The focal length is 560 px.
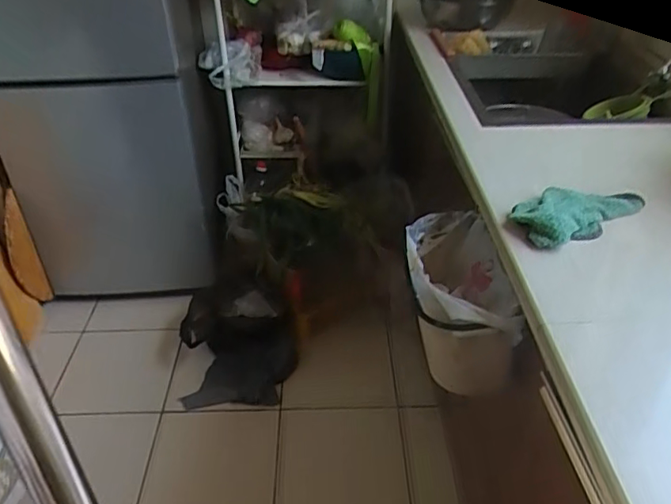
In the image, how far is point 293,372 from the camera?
58.66 inches

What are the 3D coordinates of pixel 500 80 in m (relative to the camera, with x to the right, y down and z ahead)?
(0.406, -0.422, 1.391)

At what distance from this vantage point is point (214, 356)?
1.496 m

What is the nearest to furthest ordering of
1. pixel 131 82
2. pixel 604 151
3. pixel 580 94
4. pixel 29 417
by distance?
pixel 29 417
pixel 604 151
pixel 131 82
pixel 580 94

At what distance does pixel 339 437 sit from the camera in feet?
4.516

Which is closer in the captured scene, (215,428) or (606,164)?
(606,164)

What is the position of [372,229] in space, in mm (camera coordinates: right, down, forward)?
(106, -65, 1621)

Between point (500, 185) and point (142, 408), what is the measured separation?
3.321ft

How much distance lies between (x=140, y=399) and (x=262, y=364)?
0.317 meters

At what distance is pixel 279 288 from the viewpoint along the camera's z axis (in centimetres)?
151.2

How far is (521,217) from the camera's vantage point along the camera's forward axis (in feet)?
2.435

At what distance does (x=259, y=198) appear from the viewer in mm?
1663

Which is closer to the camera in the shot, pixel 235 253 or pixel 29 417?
pixel 29 417

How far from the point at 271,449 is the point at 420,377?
42.2 centimetres

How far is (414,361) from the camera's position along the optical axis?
150.2 cm

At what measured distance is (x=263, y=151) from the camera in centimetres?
182.6

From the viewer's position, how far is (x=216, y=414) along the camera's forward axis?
1.414 metres

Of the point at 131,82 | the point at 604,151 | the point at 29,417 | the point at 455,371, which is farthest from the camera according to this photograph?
the point at 131,82

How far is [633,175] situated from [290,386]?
93.3 centimetres

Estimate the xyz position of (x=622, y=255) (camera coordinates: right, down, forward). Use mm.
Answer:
(370, 5, 729)

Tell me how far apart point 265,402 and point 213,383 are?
146 mm

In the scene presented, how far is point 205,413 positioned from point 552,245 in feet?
3.321

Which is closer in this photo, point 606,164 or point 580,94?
point 606,164
